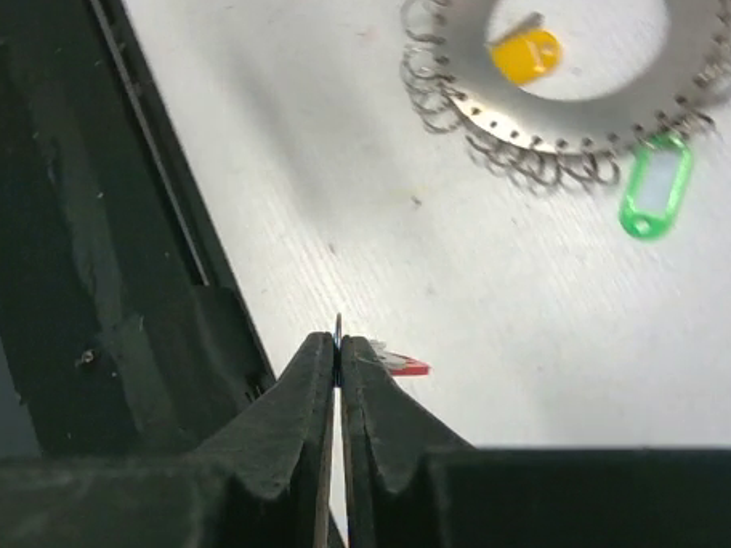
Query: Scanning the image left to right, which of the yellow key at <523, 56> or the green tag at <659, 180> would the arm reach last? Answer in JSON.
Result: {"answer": "the green tag"}
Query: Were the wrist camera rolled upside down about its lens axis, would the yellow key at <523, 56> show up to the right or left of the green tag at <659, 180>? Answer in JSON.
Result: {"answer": "right"}
